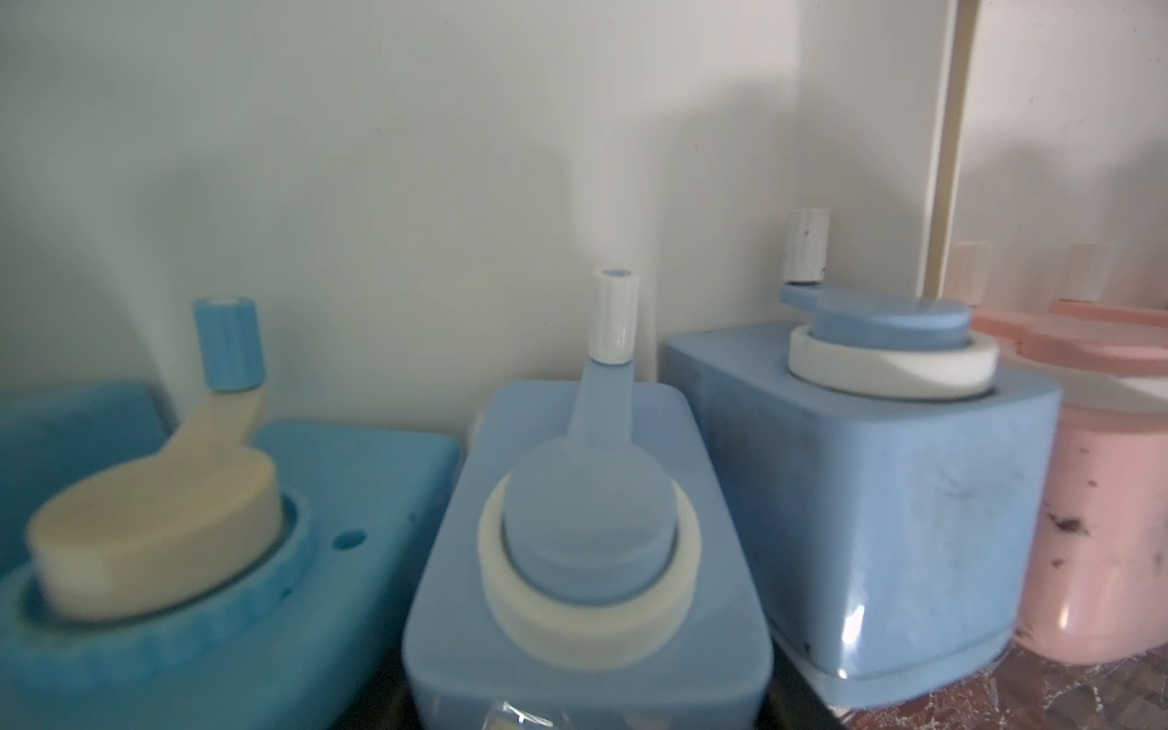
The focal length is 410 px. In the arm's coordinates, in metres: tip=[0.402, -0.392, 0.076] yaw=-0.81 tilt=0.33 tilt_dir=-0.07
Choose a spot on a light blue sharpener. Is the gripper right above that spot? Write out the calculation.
Light blue sharpener: at (257, 657)
Going straight down, the gripper lands at: (548, 483)
Error right in the picture ≈ -0.049 m
Error up in the picture ≈ 0.026 m, after correcting for the viewing angle (in raw pixels, the point is below the landing spot)
Picture right, in the arm's axes = (cos(yaw), sin(yaw)) = (cos(-0.81), sin(-0.81)) = (0.689, -0.724)
Picture up, in the arm's axes = (-sin(yaw), cos(yaw)) = (0.724, 0.689)
Move = error right × picture right + error up × picture up = -0.049 × (0.689, -0.724) + 0.026 × (0.724, 0.689) = (-0.015, 0.053) m
Goal = tip + move = (0.402, -0.392) + (-0.015, 0.053) = (0.387, -0.339) m
Length of the move = √((-0.015)² + 0.053²) = 0.055 m
Lined up (within 0.02 m)? 0.055 ≥ 0.02, so no
